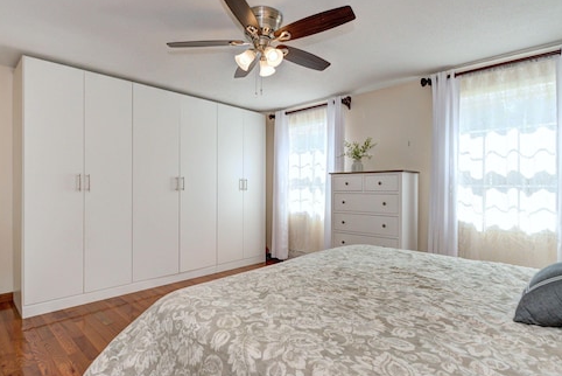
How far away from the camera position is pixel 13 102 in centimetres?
304

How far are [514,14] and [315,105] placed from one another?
8.13 feet

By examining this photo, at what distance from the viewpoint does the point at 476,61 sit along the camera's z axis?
301 cm

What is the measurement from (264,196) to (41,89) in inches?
120

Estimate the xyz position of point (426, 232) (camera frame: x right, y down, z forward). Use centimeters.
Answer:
(156, 48, 348)

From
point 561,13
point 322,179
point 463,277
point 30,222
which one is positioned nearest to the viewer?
point 463,277

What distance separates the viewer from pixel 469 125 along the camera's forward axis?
10.3 feet

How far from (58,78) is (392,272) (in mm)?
3246

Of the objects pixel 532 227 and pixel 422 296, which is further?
pixel 532 227

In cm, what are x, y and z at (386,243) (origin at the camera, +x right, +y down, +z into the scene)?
(107, 56, 327)

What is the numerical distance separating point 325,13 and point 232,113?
9.33 ft

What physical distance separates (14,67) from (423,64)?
4.04 metres

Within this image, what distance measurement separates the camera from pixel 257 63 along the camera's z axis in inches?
115

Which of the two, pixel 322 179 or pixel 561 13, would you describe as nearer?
pixel 561 13

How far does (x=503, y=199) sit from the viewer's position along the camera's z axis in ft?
9.70

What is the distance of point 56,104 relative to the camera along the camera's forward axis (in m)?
2.81

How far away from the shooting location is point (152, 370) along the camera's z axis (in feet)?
4.15

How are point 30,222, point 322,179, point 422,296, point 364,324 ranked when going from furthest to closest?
point 322,179, point 30,222, point 422,296, point 364,324

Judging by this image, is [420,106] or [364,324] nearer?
[364,324]

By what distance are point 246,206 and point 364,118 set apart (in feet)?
6.66

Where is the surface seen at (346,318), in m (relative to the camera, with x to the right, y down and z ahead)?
(0.25, 0.49, 1.20)

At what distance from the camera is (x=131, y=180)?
3.34 meters

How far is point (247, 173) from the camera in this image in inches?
181
